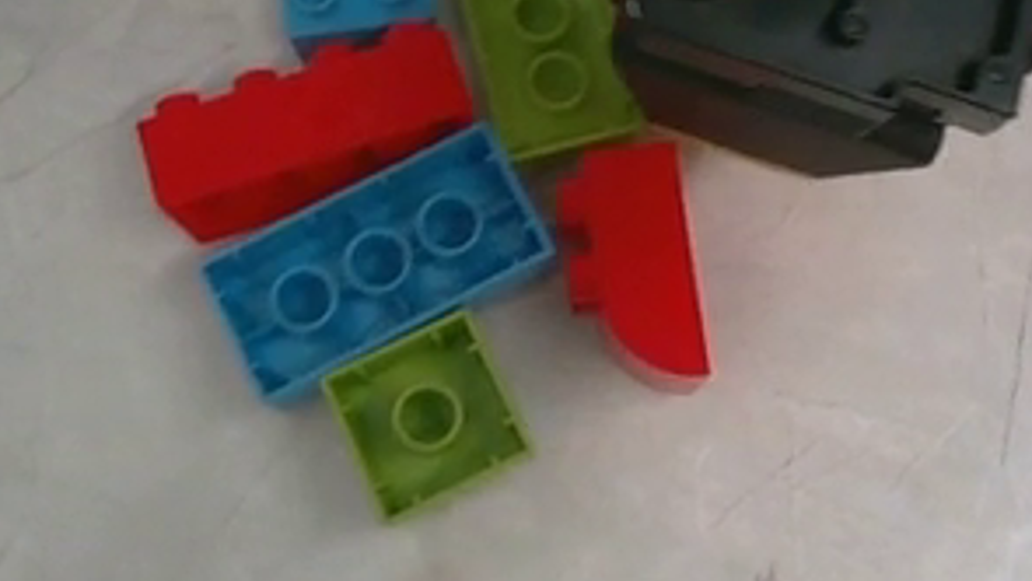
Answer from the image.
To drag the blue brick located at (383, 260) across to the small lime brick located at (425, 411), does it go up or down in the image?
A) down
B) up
A)
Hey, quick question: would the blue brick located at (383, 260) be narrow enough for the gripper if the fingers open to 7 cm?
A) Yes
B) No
A)
